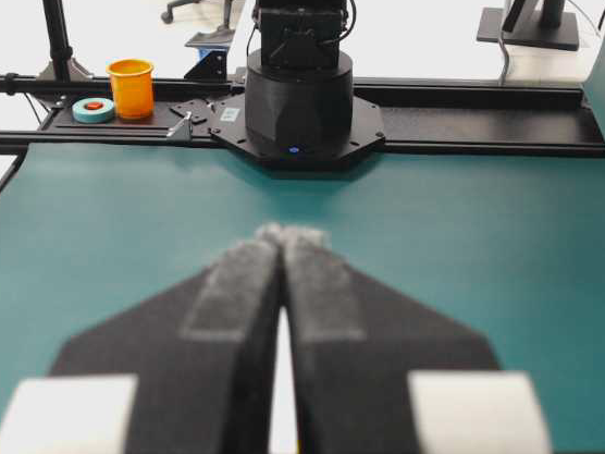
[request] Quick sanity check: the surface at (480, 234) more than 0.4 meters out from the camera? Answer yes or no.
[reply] Yes
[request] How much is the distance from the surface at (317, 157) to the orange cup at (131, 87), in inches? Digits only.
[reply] 10.7
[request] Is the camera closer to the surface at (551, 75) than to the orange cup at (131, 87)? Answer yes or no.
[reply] No
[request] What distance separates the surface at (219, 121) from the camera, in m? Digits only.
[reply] 0.845
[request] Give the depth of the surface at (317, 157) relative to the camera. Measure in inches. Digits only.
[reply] 30.2
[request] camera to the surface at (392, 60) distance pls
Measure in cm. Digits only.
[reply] 110.9
